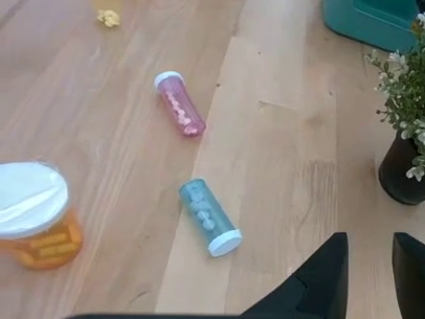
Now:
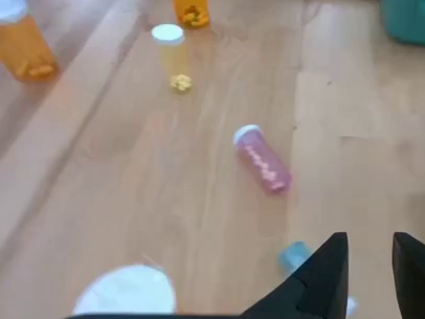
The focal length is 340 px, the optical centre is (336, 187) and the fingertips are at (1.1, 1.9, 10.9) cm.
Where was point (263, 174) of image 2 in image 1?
[178, 119]
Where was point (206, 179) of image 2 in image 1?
[121, 112]
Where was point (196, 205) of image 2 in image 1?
[106, 133]
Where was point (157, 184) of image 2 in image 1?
[67, 108]
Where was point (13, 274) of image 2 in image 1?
out of view
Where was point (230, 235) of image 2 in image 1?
[136, 165]
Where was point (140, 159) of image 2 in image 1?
[51, 82]
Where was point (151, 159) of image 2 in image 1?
[63, 84]
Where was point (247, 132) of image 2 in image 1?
[169, 78]
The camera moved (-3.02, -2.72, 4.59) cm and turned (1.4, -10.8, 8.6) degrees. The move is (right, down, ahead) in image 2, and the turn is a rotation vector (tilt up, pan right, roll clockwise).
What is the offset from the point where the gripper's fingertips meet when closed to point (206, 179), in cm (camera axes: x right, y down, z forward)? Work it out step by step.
Match in image 1: (121, 112)
Lens distortion: small
With the camera's turn undone = (121, 112) rotated by (-1.4, 10.8, -8.6) degrees = (195, 152)
Disparity in y = 152 - 179 = -27 px
Pixels from centre = 152 - 187 = -35 px
Depth = (focal length * move down - pixels from centre * move ahead) / disparity = (340 * (-2.72) - (-35) * 4.59) / (-27) = (-924.8 - (-160.65)) / (-27) = -764.15 / (-27) = 28.3 cm
Right of the camera = (x - centre x) * depth / focal length = (206 - 336) * 28.3 / 340 = -10.8 cm
Down from the camera = (y - centre y) * depth / focal length = (179 - 187) * 28.3 / 340 = -0.7 cm
From the fingertips = (right, down, depth) - fingertips = (-10.8, -0.7, 28.3) - (1.1, 1.9, 10.9) = (-11.9, -2.6, 17.4) cm
Would closing now pinch that exact spot? no
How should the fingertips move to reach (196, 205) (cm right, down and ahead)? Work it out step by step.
Match in image 1: (106, 133)
Lens distortion: small
With the camera's turn undone = (106, 133) rotated by (-1.4, 10.8, -8.6) degrees = (186, 173)
Disparity in y = 173 - 205 = -32 px
Pixels from centre = 173 - 187 = -14 px
Depth = (focal length * move down - pixels from centre * move ahead) / disparity = (340 * (-2.72) - (-14) * 4.59) / (-32) = (-924.8 - (-64.26)) / (-32) = -860.54 / (-32) = 26.9 cm
Right of the camera = (x - centre x) * depth / focal length = (196 - 336) * 26.9 / 340 = -11.1 cm
Down from the camera = (y - centre y) * depth / focal length = (205 - 187) * 26.9 / 340 = 1.4 cm
From the fingertips = (right, down, depth) - fingertips = (-11.1, 1.4, 26.9) - (1.1, 1.9, 10.9) = (-12.2, -0.5, 16.0) cm
Would closing now pinch that exact spot? no
